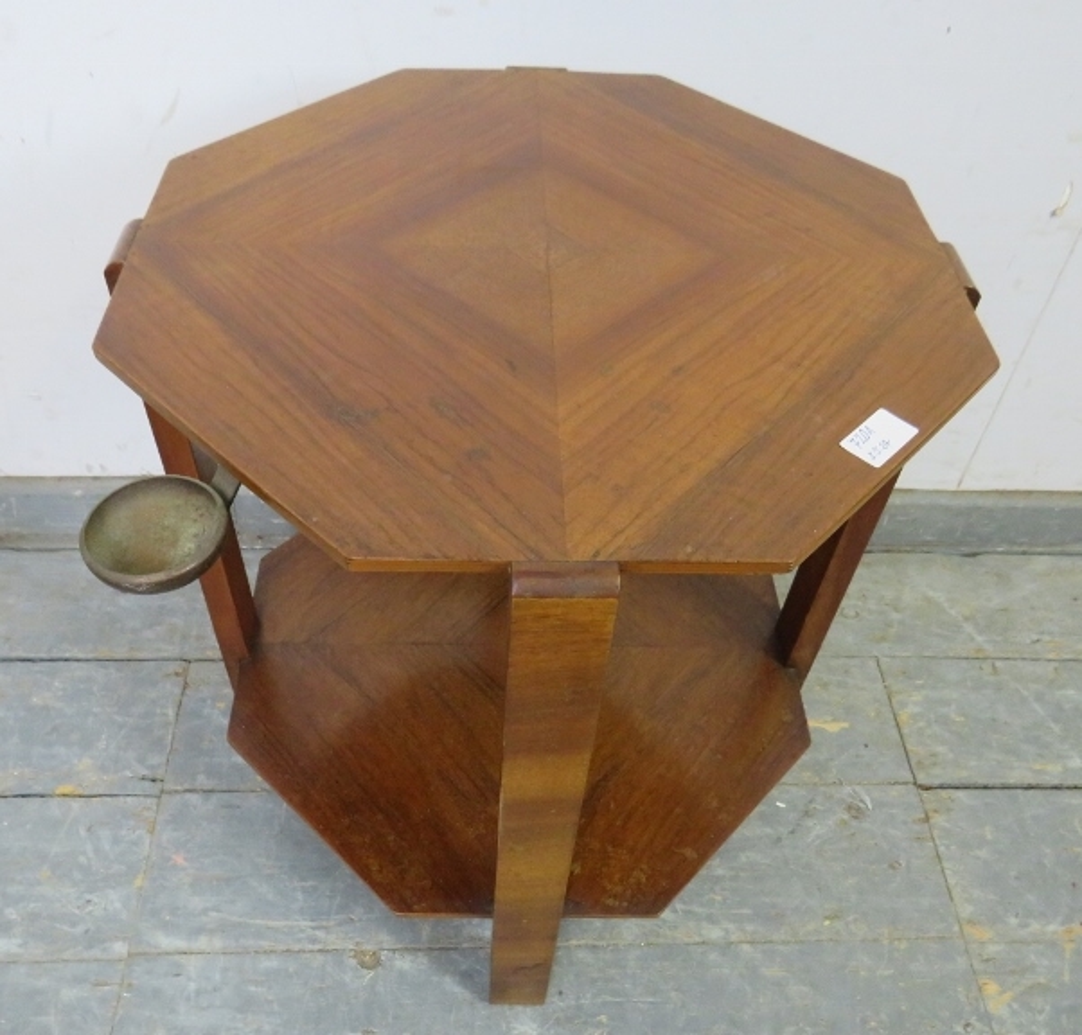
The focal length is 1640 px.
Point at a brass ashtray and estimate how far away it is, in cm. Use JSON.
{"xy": [155, 534], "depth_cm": 103.6}
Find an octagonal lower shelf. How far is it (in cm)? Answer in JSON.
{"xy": [435, 726], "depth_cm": 131.6}
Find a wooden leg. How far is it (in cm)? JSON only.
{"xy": [547, 760], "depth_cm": 96.9}
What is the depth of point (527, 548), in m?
0.885
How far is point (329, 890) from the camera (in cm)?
134.8
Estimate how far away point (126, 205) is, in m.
1.365
